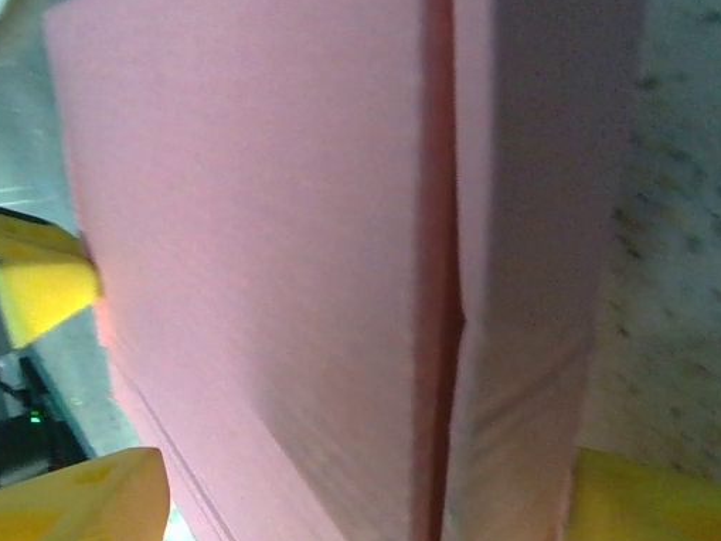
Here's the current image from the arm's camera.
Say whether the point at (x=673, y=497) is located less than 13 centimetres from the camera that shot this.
yes
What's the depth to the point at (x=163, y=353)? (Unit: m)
0.165 metres
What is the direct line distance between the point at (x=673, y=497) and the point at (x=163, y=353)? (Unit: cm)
13.6 centimetres
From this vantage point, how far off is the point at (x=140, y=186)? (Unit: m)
0.147 metres
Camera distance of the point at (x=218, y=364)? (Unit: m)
0.128 metres
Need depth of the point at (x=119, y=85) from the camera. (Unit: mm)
144 millimetres
